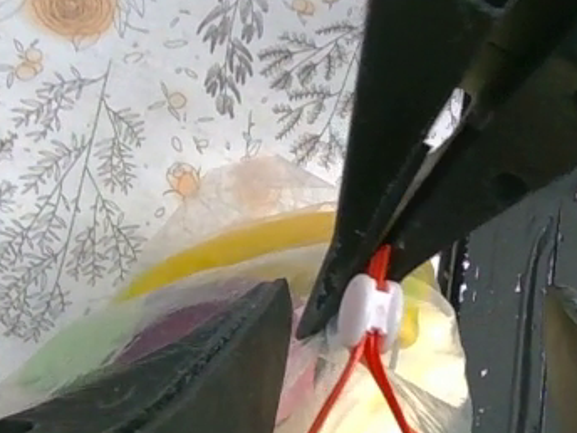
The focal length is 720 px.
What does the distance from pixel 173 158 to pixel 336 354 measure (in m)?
0.255

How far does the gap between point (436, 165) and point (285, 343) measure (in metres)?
0.046

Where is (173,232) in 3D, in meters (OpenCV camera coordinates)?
(-0.058, 0.008, 0.400)

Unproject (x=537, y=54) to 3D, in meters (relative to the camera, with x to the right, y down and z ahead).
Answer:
(0.038, -0.025, 0.106)

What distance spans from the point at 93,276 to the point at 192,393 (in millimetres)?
309

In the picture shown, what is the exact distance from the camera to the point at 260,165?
41.8cm

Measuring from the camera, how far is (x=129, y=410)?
86 mm

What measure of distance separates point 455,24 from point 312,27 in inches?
13.91

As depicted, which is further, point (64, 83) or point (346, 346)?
point (64, 83)

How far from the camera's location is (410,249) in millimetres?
153

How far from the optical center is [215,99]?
1.389 ft

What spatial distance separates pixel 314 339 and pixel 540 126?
8.8cm

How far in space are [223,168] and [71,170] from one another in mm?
77

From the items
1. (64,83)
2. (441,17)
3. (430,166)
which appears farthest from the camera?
(64,83)

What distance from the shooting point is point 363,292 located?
0.151 m

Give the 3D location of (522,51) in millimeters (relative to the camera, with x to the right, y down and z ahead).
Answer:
(38, -27, 113)

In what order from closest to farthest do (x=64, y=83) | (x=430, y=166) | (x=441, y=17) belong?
(x=441, y=17) → (x=430, y=166) → (x=64, y=83)

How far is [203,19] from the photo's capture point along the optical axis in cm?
43.5

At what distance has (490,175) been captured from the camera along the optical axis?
0.132m

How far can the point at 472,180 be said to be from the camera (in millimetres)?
135

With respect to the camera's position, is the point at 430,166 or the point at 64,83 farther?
the point at 64,83

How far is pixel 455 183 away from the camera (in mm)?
137
